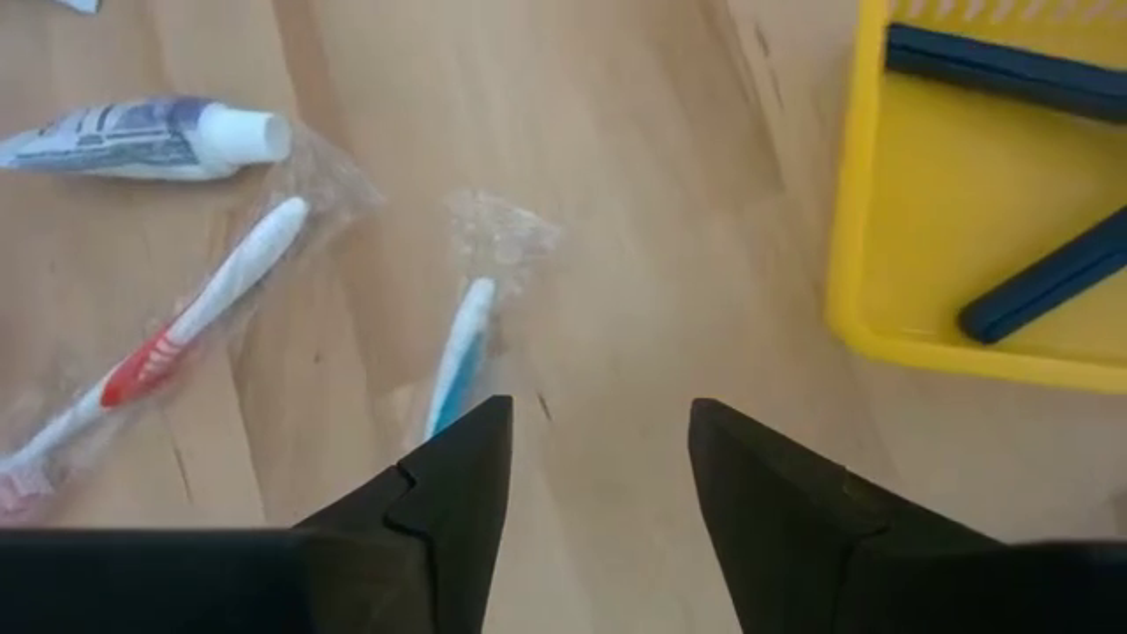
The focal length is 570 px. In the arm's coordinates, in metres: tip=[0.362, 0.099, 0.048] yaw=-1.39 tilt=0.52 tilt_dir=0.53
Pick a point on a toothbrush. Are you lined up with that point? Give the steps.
Toothbrush: pixel (147, 368)
Going straight down, the gripper lands at: (634, 408)
Gap right in the image ≈ -0.162 m
Gap up in the image ≈ 0.011 m
Image right, in the arm's axes = (cos(yaw), sin(yaw)) = (cos(-1.39), sin(-1.39)) = (0.180, -0.984)
Image up, in the arm's axes = (-sin(yaw), cos(yaw)) = (0.984, 0.180)
Move = gap right × image right + gap up × image up = -0.162 × (0.180, -0.984) + 0.011 × (0.984, 0.180) = (-0.018, 0.161) m
Target = tip + move = (0.362, 0.099) + (-0.018, 0.161) = (0.344, 0.260) m
Distance to move = √((-0.018)² + 0.161²) = 0.162 m
Lined up (within 0.02 m)? 0.162 ≥ 0.02, so no
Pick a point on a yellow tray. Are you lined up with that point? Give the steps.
Yellow tray: pixel (983, 175)
Going straight down, the gripper lands at: (634, 408)
Gap right in the image ≈ 0.096 m
Gap up in the image ≈ 0.063 m
Image right, in the arm's axes = (cos(yaw), sin(yaw)) = (cos(-1.39), sin(-1.39)) = (0.180, -0.984)
Image up, in the arm's axes = (-sin(yaw), cos(yaw)) = (0.984, 0.180)
Move = gap right × image right + gap up × image up = 0.096 × (0.180, -0.984) + 0.063 × (0.984, 0.180) = (0.079, -0.083) m
Target = tip + move = (0.362, 0.099) + (0.079, -0.083) = (0.441, 0.016) m
Distance to move = √(0.079² + (-0.083)²) = 0.115 m
Lined up (within 0.02 m)? 0.115 ≥ 0.02, so no
